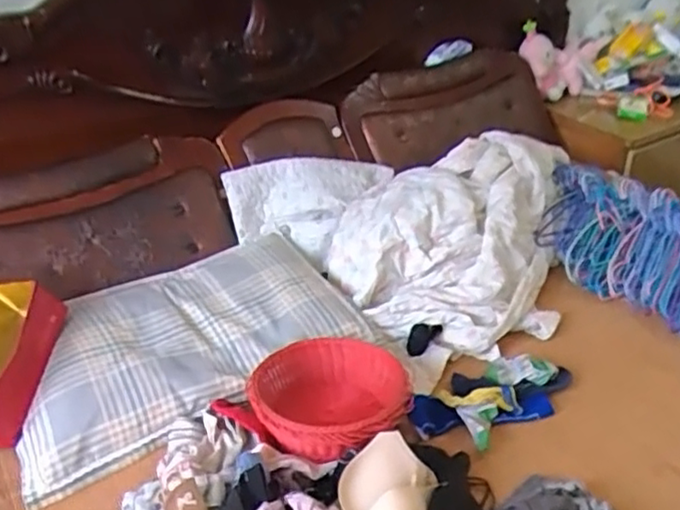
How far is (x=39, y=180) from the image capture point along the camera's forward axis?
4.910 ft

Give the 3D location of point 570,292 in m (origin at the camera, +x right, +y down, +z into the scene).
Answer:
(0.509, 0.082, 1.453)

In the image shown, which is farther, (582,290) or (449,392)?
(582,290)

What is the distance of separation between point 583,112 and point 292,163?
1.063m

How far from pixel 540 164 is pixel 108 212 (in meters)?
1.026

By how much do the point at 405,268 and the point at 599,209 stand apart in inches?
19.69

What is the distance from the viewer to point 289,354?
4.129 feet

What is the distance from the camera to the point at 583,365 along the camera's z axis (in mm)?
1281

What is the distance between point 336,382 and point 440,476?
29.7 cm

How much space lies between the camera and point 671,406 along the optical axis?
1.177 metres

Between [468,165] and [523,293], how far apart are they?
0.334 metres

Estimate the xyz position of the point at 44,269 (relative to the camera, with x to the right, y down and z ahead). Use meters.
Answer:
(-0.619, 0.030, 1.379)

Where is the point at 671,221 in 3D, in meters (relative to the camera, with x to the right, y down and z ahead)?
(0.732, -0.074, 1.449)

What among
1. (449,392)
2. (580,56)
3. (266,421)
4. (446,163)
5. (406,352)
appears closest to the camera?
(266,421)

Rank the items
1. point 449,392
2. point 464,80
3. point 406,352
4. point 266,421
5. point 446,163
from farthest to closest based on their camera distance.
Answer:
point 464,80 > point 446,163 > point 406,352 > point 449,392 > point 266,421

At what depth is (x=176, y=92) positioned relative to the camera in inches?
64.95

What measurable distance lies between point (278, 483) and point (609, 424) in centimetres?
59.7

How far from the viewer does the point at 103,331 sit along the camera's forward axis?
125.2 cm

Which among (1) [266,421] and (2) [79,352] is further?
(2) [79,352]

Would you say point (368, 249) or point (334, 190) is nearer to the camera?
point (368, 249)

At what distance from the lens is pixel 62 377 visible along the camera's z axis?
3.846 ft

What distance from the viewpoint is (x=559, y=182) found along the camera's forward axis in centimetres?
161.1

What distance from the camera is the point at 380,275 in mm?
1399
